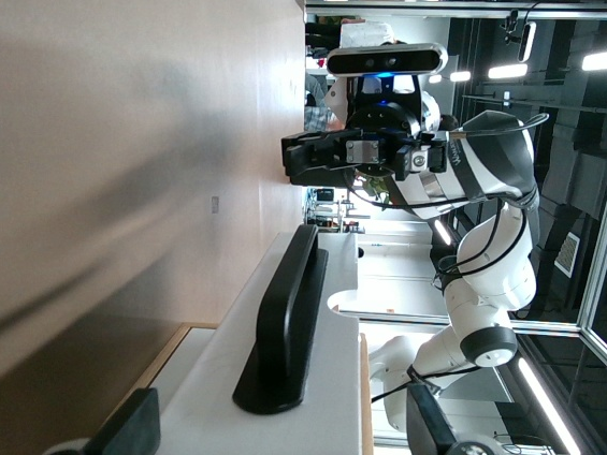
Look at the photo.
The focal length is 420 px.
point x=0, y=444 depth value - 226 mm.
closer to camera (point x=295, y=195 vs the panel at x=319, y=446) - The panel at x=319, y=446.
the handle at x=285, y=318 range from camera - 186 mm.
